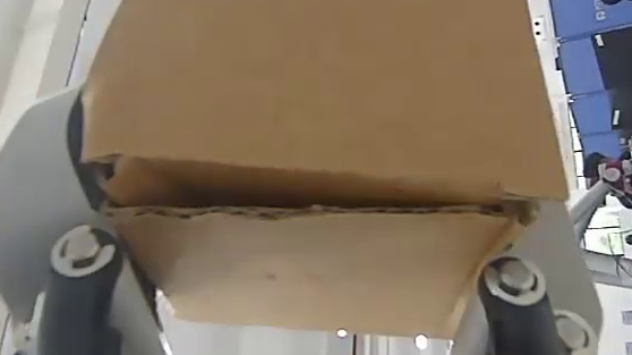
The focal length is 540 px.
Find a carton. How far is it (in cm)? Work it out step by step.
Pixel: (322, 76)
Edges: (83, 100), (553, 126)
Size in pixels = sqrt((553 - 83)^2 + (126 - 100)^2) = 471 px
True size: about 7.8 cm
Distance from the camera = focal length * true size / size in pixels = 540 * 7.8 / 471 = 8.9 cm
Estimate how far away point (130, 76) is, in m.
0.092
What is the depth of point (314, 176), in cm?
8.2
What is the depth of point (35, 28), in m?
5.013
